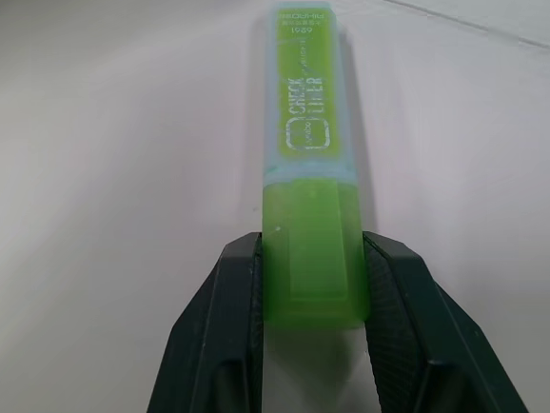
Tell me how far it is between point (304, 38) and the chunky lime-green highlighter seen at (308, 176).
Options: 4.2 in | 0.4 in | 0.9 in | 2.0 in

2.0 in

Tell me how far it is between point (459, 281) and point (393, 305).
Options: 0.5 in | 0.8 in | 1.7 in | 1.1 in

1.7 in

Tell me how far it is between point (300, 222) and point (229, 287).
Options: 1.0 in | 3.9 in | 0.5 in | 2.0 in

1.0 in

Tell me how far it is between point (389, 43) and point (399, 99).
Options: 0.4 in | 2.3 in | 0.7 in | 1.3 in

1.3 in

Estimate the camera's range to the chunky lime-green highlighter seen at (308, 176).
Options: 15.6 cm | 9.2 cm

9.2 cm

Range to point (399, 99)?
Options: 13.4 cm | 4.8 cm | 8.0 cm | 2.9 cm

13.4 cm

